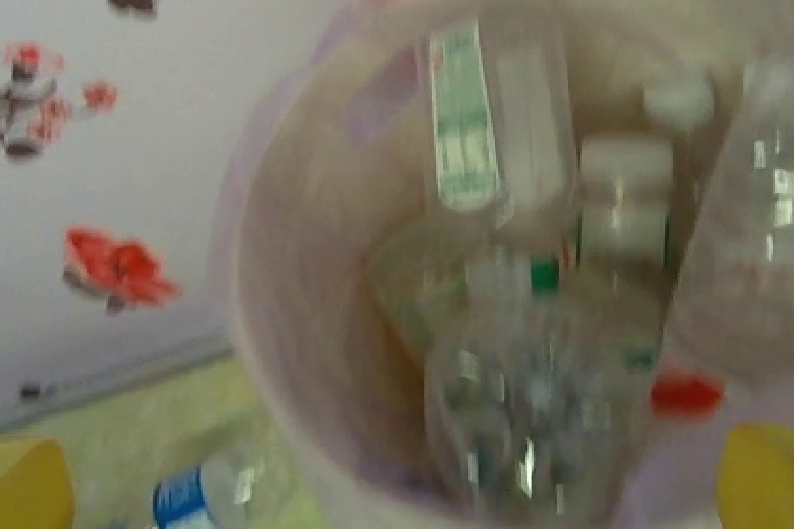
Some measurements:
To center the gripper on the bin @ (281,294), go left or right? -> left
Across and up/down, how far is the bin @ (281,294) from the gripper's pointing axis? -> left 4.3 cm; down 10.1 cm
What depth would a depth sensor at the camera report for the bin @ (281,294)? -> 30.9 cm
